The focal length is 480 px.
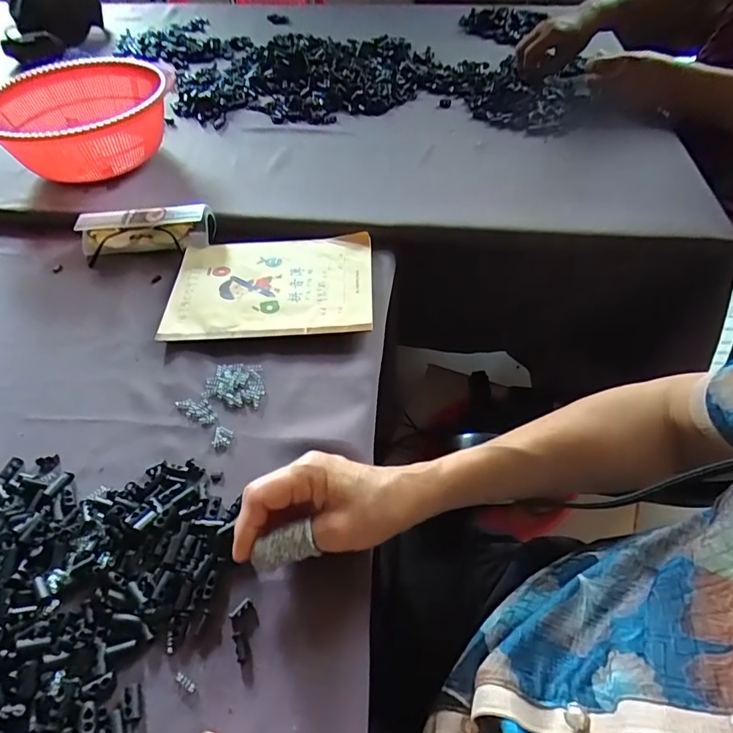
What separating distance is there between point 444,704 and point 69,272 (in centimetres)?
56.9

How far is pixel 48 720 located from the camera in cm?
27.5

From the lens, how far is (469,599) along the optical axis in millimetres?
396

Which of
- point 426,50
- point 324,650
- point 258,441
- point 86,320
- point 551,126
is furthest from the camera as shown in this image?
point 426,50

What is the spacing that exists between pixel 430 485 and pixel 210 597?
6.45 inches

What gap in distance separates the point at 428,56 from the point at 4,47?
33.22 inches

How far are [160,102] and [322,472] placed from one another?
62.0cm

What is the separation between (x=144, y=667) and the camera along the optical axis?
0.981 ft

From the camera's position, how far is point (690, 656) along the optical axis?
212 millimetres

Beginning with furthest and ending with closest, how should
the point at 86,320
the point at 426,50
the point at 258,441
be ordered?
the point at 426,50 > the point at 86,320 > the point at 258,441

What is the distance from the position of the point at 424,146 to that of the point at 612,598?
612mm

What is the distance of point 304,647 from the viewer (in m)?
0.307

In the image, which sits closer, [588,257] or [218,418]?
[218,418]

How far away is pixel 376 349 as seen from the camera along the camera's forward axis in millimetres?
454

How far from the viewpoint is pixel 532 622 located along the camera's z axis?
0.283 m

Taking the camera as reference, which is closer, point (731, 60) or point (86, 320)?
point (86, 320)

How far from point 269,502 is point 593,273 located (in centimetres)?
48.0

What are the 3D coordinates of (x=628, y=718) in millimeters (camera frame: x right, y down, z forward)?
(115, 154, 212)

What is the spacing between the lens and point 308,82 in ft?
2.718

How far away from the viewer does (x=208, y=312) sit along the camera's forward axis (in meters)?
0.487

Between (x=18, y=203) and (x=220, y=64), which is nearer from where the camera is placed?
(x=18, y=203)

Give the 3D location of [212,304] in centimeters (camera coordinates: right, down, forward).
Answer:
(-15.7, -6.3, 49.3)

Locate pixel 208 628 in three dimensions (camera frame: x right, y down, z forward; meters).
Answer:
(-0.102, 0.170, 0.312)
